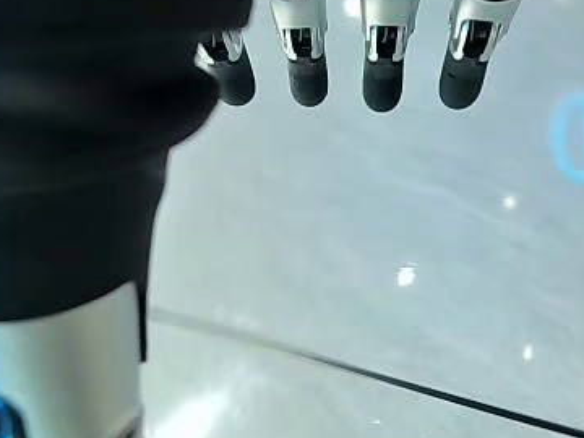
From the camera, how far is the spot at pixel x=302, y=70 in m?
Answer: 0.176
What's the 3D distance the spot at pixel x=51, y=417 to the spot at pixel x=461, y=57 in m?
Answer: 0.139
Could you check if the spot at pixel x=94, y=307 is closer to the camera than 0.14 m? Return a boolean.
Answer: True
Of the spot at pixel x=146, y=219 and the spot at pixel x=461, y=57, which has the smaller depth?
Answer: spot at pixel x=146, y=219
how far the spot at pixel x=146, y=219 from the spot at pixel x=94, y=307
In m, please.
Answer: 0.013
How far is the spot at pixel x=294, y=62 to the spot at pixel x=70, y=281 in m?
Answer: 0.126
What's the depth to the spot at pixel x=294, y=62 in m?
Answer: 0.173
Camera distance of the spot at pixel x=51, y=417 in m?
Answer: 0.071
